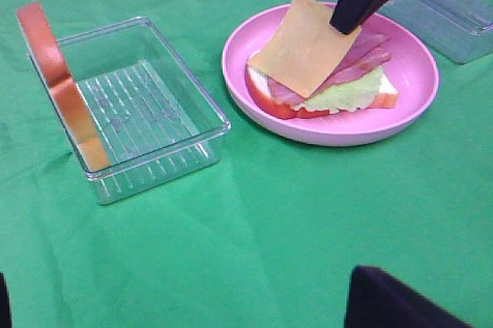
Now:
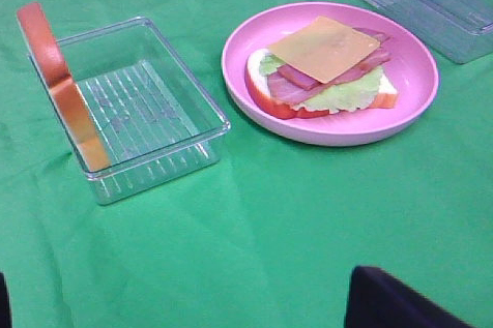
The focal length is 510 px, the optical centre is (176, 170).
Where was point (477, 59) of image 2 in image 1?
[478, 59]
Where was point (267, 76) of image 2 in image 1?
[267, 75]
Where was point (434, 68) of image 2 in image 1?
[434, 68]
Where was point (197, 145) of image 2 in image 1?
[197, 145]
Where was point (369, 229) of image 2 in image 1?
[369, 229]
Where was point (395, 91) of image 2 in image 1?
[395, 91]
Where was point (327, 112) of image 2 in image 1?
[327, 112]
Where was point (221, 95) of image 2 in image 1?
[221, 95]
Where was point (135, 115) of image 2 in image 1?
[135, 115]
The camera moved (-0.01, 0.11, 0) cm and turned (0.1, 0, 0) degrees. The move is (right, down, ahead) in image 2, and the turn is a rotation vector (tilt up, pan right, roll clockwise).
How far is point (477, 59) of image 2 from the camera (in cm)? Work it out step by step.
Same point in image 1: (478, 59)
Lens distortion: small
Corrected for the turn = (478, 59) rotated by (-0.1, 0, 0) degrees = (478, 60)
Disparity in x = 478 - 477 = 1 px, too small to triangulate
Depth by eye: about 55.9 cm
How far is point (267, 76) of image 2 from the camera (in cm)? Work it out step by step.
Same point in image 1: (267, 75)
Lens distortion: small
Corrected for the turn = (267, 75) rotated by (-0.1, 0, 0) degrees = (267, 76)
Disparity in x = 267 - 267 = 0 px, too small to triangulate
Depth by eye: about 51.3 cm
